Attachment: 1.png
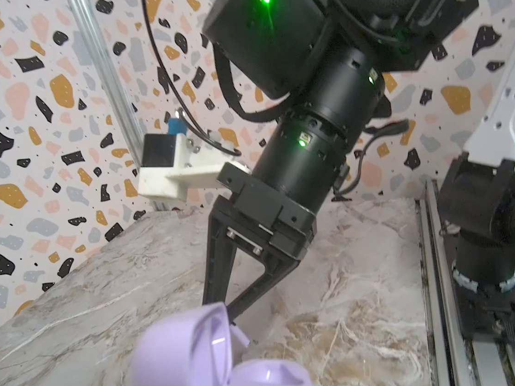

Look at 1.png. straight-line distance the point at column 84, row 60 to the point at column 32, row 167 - 28.4 centimetres
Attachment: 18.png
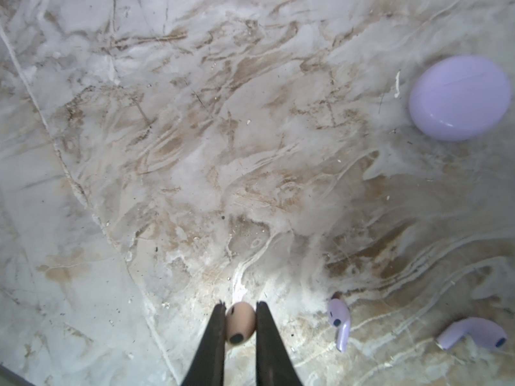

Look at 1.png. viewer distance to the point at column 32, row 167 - 67.4 centimetres
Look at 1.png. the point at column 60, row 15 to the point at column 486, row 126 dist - 86.3 centimetres
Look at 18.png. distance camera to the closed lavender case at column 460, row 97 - 14.1 centimetres
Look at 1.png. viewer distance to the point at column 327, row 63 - 21.7 centimetres
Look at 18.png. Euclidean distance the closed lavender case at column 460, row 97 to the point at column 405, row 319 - 13.6 centimetres
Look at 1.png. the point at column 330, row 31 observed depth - 20.4 centimetres
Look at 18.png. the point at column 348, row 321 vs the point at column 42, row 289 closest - the point at column 348, row 321
